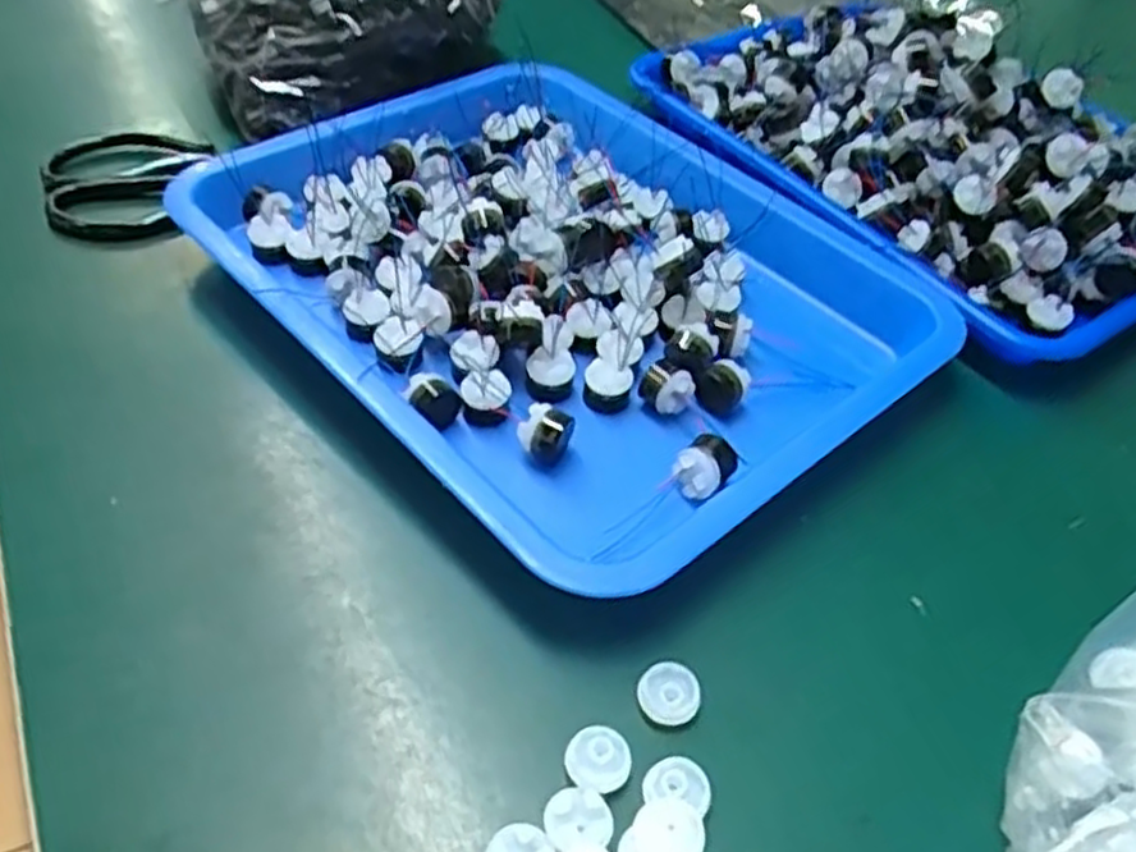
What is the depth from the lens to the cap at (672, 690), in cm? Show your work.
Edges: (668, 660), (668, 727)
Physical size parallel to the image plane ≈ 2.3 cm
Size in the image = 727 - 660 = 67 px
Focal length ≈ 950 px
Distance from the camera = focal length · physical size / size in the image = 950 · 2.3 / 67 = 32.6 cm
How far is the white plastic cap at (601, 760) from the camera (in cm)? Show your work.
Edges: (601, 724), (601, 794)
Physical size parallel to the image plane ≈ 2.3 cm
Size in the image = 794 - 724 = 70 px
Distance from the camera = focal length · physical size / size in the image = 950 · 2.3 / 70 = 31.2 cm
